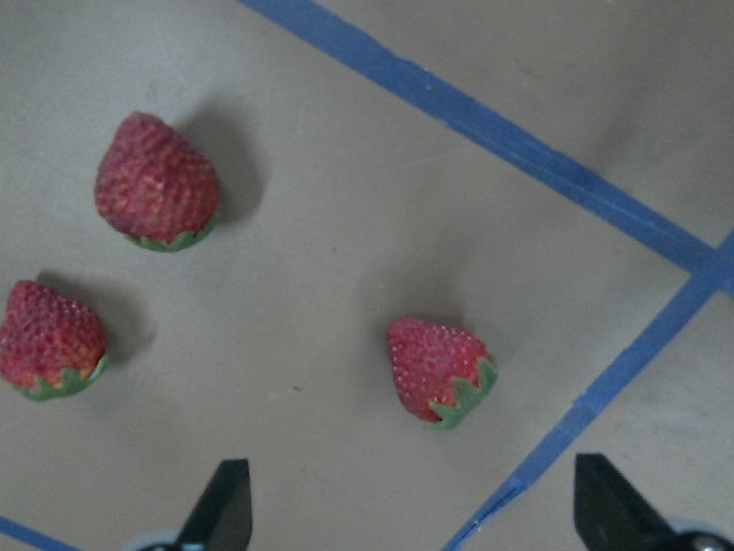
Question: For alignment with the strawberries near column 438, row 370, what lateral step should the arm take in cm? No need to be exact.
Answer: Right by 1 centimeter

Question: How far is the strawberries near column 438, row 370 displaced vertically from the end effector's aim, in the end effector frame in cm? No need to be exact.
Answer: Up by 3 centimeters

